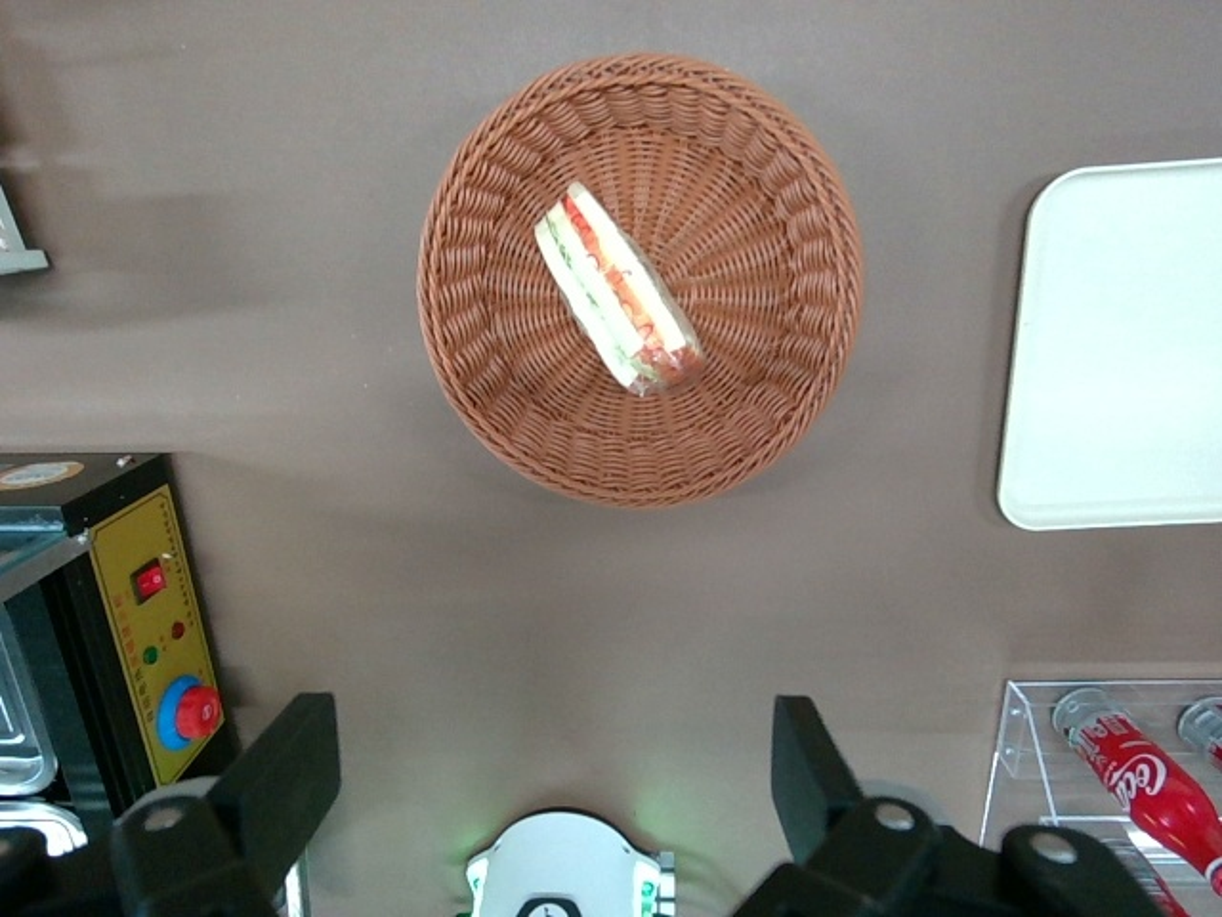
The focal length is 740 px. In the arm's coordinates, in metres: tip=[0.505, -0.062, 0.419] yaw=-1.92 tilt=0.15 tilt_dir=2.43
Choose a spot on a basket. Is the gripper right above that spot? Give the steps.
Basket: at (697, 163)
Where the gripper would land: (625, 371)
Offset right in the picture: about 0.050 m
Offset up in the picture: about 0.145 m
Picture right, in the arm's axes = (cos(yaw), sin(yaw)) = (cos(-1.92), sin(-1.92)) = (-0.342, -0.940)
Picture up, in the arm's axes = (-sin(yaw), cos(yaw)) = (0.940, -0.342)
Move = offset right * picture right + offset up * picture up = 0.050 * (-0.342, -0.940) + 0.145 * (0.940, -0.342) = (0.119, -0.097) m
New position = tip + move = (0.505, -0.062) + (0.119, -0.097) = (0.624, -0.159) m
Distance to move = sqrt(0.119^2 + (-0.097)^2) = 0.154 m
Lined up (within 0.02 m)? 0.154 >= 0.02, so no
